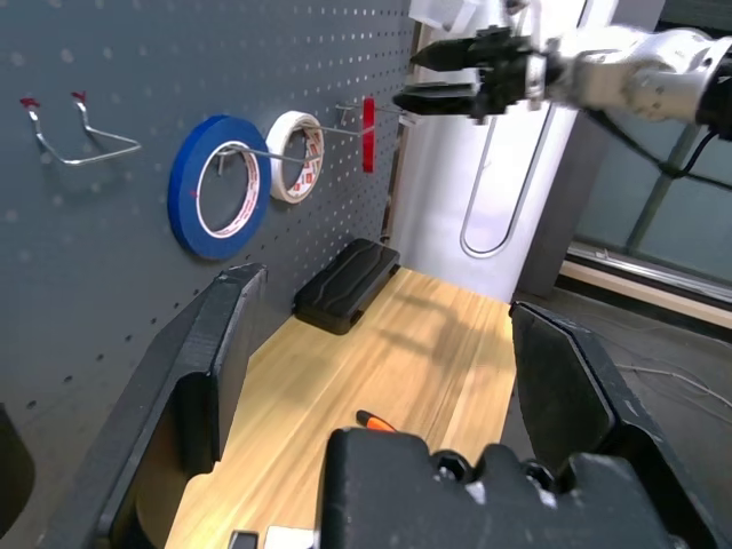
the spot at (380, 287) farther than the spot at (191, 491) by = 0.261 m
Euclidean distance the spot at (701, 209) to the spot at (468, 292) = 1.687 m
camera-to-spot at (701, 209) distance = 1.823 m
